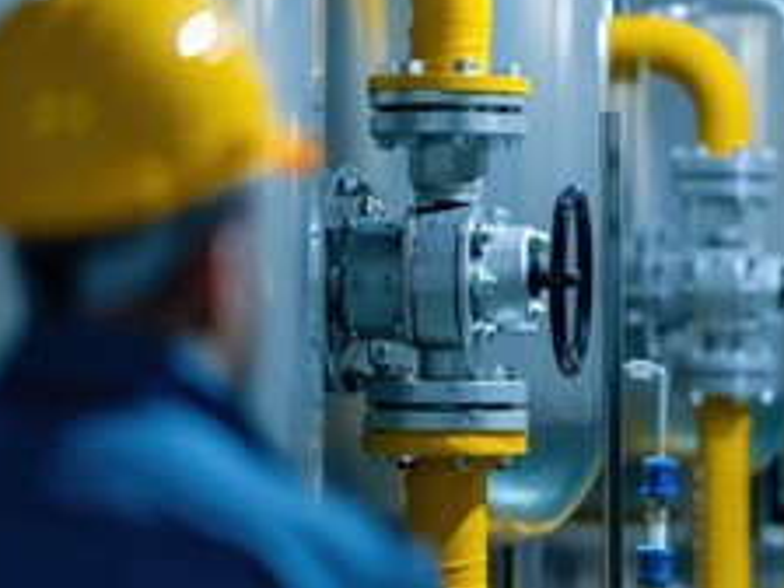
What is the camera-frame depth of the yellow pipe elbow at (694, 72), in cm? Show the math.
Edges: (610, 20), (752, 137)
Actual size across the view ≈ 35.6 cm
Apparent size = sqrt((752 - 610)^2 + (137 - 20)^2) = 184 px
Focal length ≈ 2660 px
Distance from the camera = focal length * actual size / apparent size = 2660 * 35.6 / 184 = 514.7 cm
